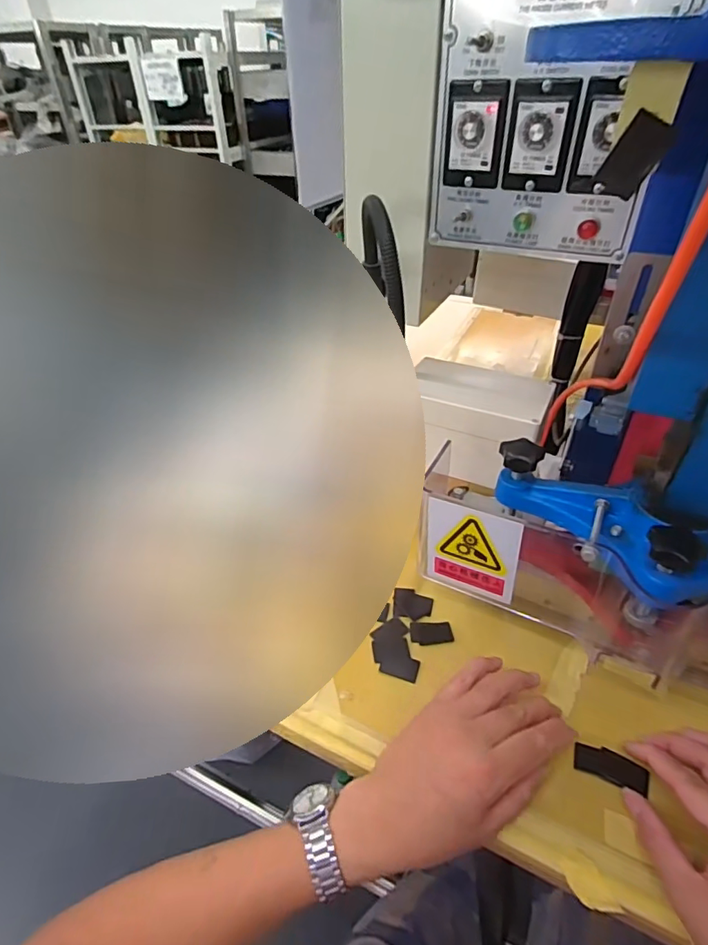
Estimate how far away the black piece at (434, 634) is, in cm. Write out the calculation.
Edges: (409, 634), (453, 634)
Real size ≈ 4.3 cm
Apparent size = 453 - 409 = 44 px
Focal length ≈ 500 px
Depth = focal length * real size / apparent size = 500 * 4.3 / 44 = 48.9 cm
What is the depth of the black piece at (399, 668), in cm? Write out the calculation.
Edges: (380, 663), (417, 675)
Real size ≈ 3.7 cm
Apparent size = sqrt((417 - 380)^2 + (675 - 663)^2) = 39 px
Depth = focal length * real size / apparent size = 500 * 3.7 / 39 = 47.4 cm
